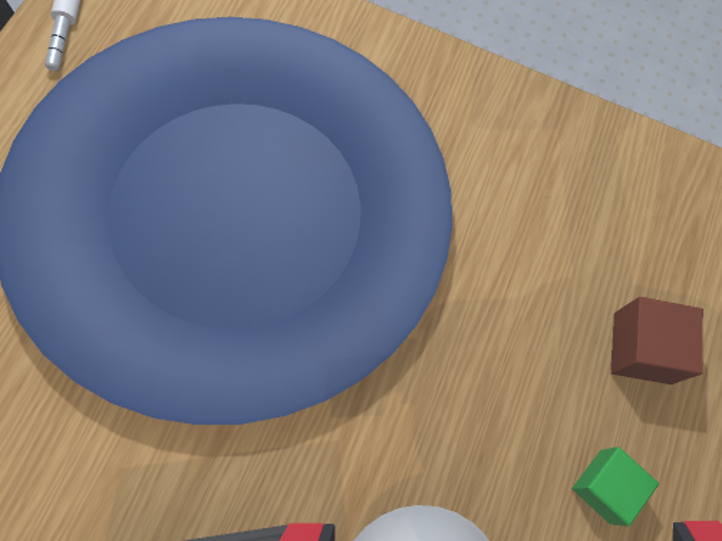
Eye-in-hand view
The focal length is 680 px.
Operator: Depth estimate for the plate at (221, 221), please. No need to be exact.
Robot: ~34cm.
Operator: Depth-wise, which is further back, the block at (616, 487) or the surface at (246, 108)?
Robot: The surface at (246, 108).
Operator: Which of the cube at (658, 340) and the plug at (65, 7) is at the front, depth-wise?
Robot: The cube.
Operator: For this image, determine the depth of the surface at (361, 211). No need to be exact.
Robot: ~34cm.
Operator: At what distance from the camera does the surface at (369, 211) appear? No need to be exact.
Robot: ~34cm.
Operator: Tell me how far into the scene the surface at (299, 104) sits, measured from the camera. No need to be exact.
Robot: ~36cm.
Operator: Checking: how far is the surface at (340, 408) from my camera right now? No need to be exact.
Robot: ~31cm.
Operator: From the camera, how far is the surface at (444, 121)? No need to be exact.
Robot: ~36cm.
